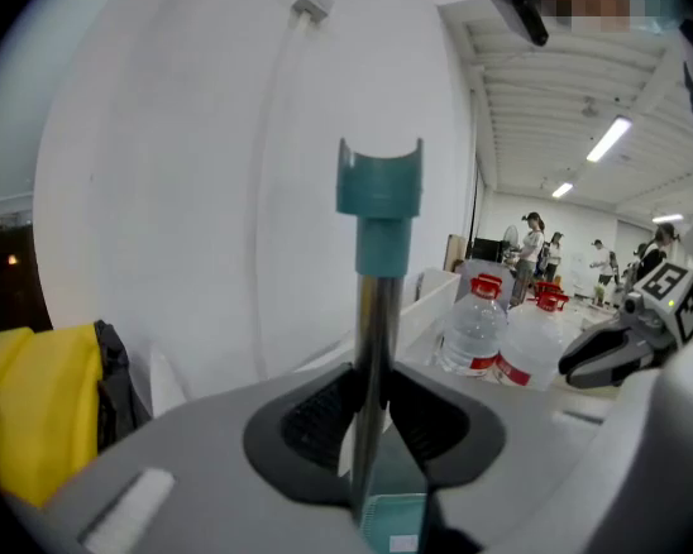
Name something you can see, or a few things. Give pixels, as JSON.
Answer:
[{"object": "teal handle", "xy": [380, 191]}]

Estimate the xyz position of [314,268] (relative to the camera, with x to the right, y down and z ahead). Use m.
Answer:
(-0.074, -0.019, 0.439)

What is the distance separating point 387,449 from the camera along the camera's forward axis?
499mm

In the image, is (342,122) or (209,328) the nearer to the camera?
(209,328)

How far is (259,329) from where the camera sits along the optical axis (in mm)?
366

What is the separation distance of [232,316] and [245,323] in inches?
1.24

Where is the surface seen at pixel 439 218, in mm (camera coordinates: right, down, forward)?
(556, -356, 1039)

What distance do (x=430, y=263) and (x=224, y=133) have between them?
3.618 feet

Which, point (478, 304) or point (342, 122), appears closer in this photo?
point (342, 122)

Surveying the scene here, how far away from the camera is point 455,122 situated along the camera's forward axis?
1006mm

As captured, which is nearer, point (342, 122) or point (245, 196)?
point (245, 196)

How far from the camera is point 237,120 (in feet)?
0.77

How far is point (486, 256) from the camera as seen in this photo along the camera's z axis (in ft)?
7.70

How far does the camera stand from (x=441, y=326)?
736 mm

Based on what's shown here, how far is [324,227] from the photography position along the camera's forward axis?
17.04 inches

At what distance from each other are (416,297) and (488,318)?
426 mm

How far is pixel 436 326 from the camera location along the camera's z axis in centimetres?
67.4

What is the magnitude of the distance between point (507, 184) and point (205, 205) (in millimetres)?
6842
